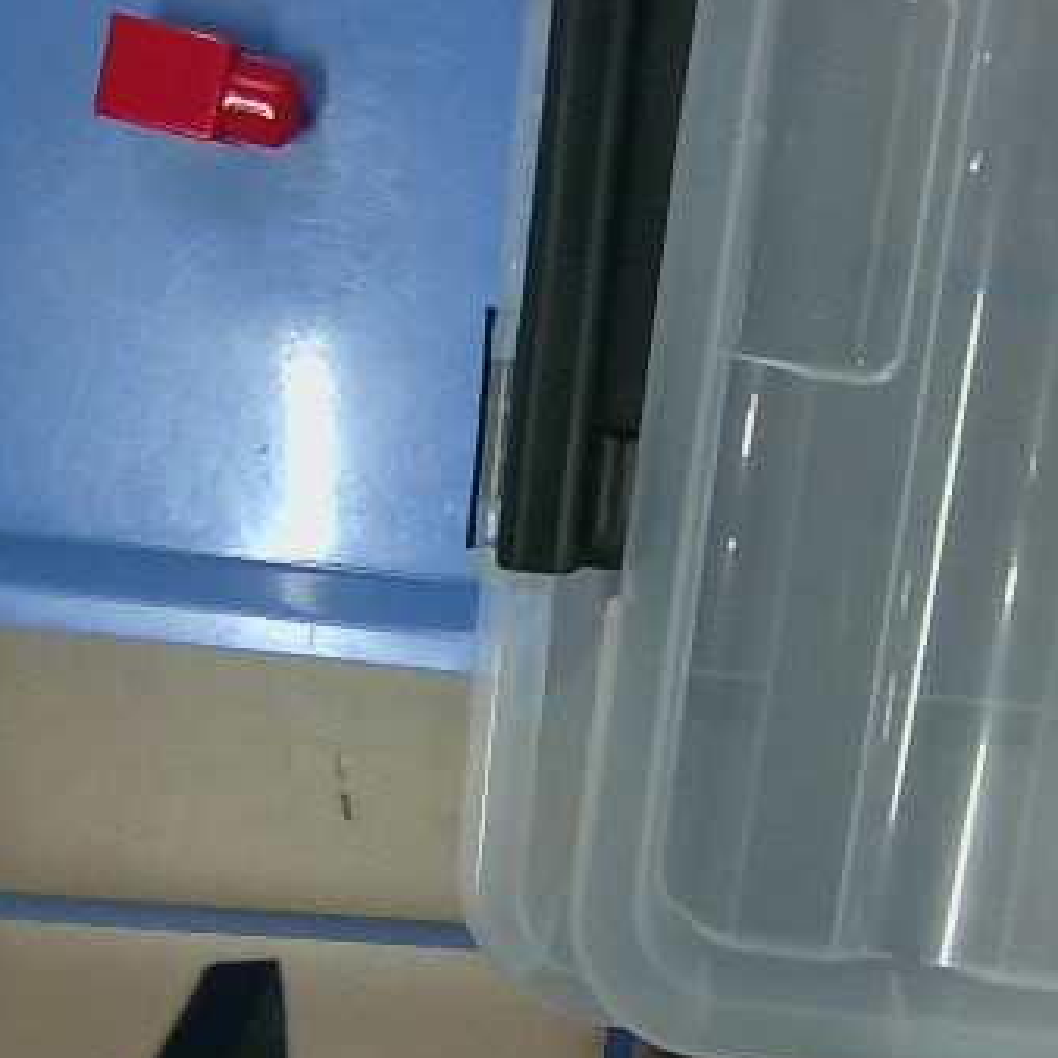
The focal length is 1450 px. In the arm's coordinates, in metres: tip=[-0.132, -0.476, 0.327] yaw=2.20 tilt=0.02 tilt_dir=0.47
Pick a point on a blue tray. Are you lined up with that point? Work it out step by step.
Blue tray: pixel (111, 380)
Spot straight below the gripper: (665, 497)
Offset right in the image ≈ -0.182 m
Offset up in the image ≈ 0.041 m
Image right, in the arm's axes = (cos(yaw), sin(yaw)) = (cos(2.20), sin(2.20)) = (-0.589, 0.808)
Image up, in the arm's axes = (-sin(yaw), cos(yaw)) = (-0.808, -0.589)
Move = offset right × image right + offset up × image up = -0.182 × (-0.589, 0.808) + 0.041 × (-0.808, -0.589) = (0.074, -0.171) m
Goal = tip + move = (-0.132, -0.476) + (0.074, -0.171) = (-0.058, -0.647) m
Length of the move = √(0.074² + (-0.171)²) = 0.186 m
Lined up (within 0.02 m)? 0.186 ≥ 0.02, so no
